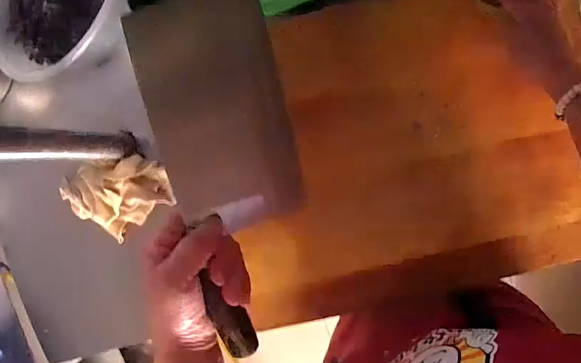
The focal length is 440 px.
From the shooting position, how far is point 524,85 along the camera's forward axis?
1.424 feet

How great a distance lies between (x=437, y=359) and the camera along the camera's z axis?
0.838 feet

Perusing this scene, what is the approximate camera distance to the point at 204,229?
325mm

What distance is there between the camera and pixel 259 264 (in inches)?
19.89

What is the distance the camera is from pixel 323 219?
49.1 centimetres

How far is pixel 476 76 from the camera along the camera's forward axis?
1.487 ft

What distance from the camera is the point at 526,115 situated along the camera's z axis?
1.423 ft

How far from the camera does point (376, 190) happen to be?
477 millimetres

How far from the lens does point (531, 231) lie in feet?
1.406
